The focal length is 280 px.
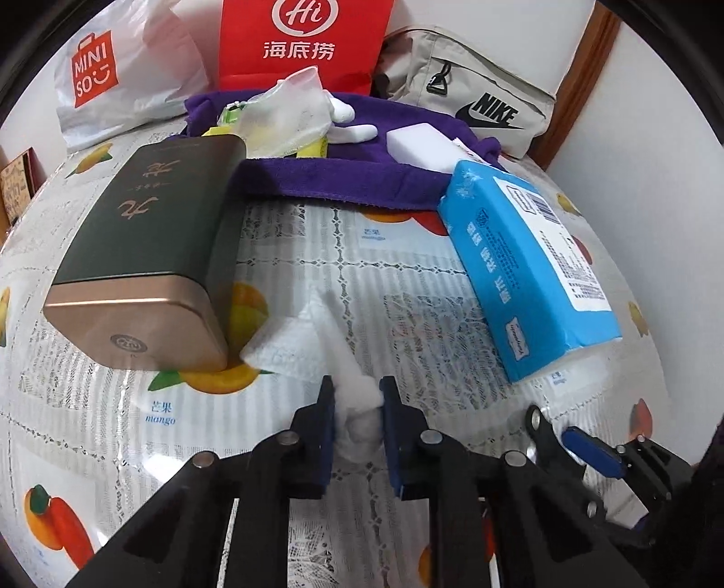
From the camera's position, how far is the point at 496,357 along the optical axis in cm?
16.0

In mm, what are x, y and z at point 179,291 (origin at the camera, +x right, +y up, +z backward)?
(-55, 7, -74)

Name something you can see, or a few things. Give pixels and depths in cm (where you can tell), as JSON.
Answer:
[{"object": "clear plastic bag", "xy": [284, 118]}, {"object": "purple cloth", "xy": [326, 177], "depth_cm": 16.9}, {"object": "crumpled white tissue", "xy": [312, 339], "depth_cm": 13.9}, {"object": "white sponge", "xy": [425, 144], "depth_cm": 21.8}, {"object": "red Haidilao bag", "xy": [303, 40]}, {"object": "white Miniso bag", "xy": [121, 73]}]

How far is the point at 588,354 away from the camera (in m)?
0.133

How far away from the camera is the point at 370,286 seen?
0.549 feet

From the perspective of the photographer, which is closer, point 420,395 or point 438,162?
point 420,395

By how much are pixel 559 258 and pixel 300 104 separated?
0.215 m

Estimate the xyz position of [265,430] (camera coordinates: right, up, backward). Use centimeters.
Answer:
(-4.1, -5.2, -11.2)

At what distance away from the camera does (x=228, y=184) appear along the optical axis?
11.1 centimetres

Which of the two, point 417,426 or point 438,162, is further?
point 438,162

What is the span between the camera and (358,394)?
0.108 metres

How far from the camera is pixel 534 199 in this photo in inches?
6.69

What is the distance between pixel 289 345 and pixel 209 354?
0.140ft

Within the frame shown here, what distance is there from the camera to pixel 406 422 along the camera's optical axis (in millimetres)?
89

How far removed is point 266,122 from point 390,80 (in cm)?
28.5

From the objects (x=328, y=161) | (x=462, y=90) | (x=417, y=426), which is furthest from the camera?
(x=462, y=90)

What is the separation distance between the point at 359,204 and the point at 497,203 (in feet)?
0.340

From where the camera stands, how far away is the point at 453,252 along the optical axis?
0.663 ft
